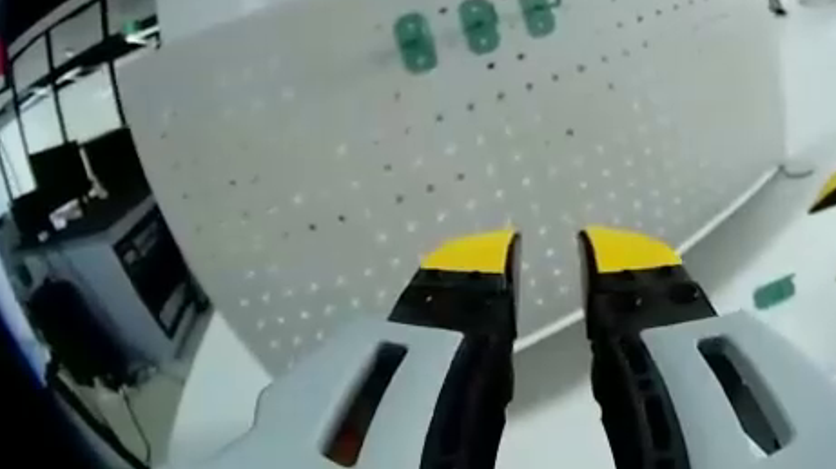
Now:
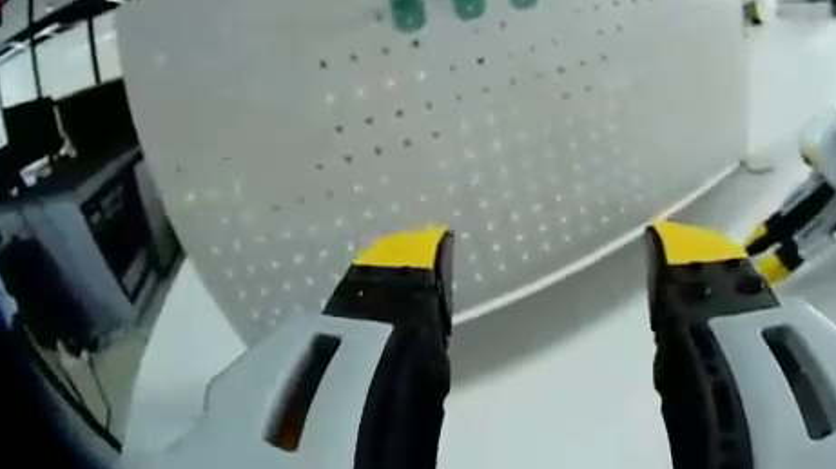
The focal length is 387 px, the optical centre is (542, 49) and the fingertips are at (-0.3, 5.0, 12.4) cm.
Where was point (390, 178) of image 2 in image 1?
[416, 223]
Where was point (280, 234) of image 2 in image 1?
[307, 286]
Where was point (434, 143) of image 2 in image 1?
[458, 185]
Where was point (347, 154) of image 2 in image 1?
[368, 203]
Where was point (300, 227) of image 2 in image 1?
[327, 278]
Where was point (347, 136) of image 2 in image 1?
[366, 185]
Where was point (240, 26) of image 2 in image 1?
[246, 80]
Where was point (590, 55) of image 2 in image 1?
[616, 76]
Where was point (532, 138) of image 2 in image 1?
[561, 170]
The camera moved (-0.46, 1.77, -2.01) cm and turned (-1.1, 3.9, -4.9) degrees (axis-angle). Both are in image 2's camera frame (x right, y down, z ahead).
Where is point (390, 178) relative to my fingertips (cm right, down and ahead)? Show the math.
Same point in image 1: (416, 223)
Lens distortion: too large to triangulate
Depth ≈ 28.8 cm
Right of the camera ≈ -12.5 cm
Down from the camera ≈ 10.6 cm
Offset = (right, down, depth) − fingertips = (-12.5, 10.6, 28.8) − (-0.3, 5.0, 12.4) = (-12.2, 5.6, 16.4) cm
Is that point where the fingertips would close? no
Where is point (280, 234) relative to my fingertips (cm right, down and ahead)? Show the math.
Same point in image 1: (307, 286)
Lens distortion: too large to triangulate
Depth ≈ 23.9 cm
Right of the camera ≈ -21.9 cm
Down from the camera ≈ 15.4 cm
Offset = (right, down, depth) − fingertips = (-21.9, 15.4, 23.9) − (-0.3, 5.0, 12.4) = (-21.6, 10.4, 11.5) cm
Is that point where the fingertips would close? no
